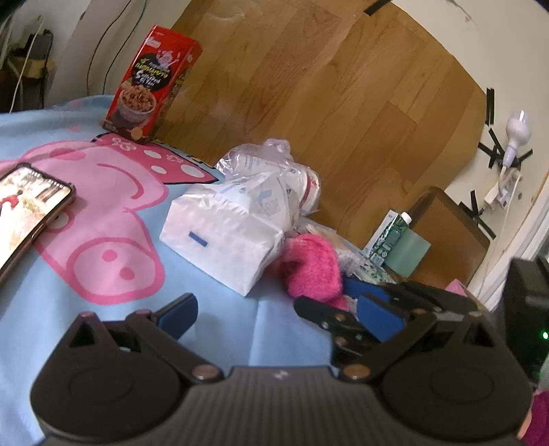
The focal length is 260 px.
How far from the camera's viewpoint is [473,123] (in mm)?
439

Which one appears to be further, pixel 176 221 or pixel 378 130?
pixel 378 130

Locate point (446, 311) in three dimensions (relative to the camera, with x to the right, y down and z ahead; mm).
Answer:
(128, 60, 161)

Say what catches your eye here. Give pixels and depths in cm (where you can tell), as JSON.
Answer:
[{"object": "red cereal box", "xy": [151, 85], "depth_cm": 29.4}, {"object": "phone", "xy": [26, 212]}]

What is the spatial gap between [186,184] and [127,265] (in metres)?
0.176

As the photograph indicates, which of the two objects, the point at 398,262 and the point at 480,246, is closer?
the point at 398,262

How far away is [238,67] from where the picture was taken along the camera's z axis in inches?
16.82

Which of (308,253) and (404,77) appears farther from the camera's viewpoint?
(404,77)

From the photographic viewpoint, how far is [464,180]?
20.51 inches

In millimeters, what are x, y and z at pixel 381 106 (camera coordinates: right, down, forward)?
(207, -266, 450)

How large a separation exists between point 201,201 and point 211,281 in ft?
0.197

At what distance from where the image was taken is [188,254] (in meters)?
0.186

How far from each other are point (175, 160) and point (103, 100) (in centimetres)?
23.5

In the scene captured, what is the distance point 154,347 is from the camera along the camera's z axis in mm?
68

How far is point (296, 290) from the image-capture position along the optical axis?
214 millimetres

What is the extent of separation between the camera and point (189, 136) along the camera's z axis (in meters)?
0.474

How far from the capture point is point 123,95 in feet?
0.945

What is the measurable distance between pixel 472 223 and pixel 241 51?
0.710 metres
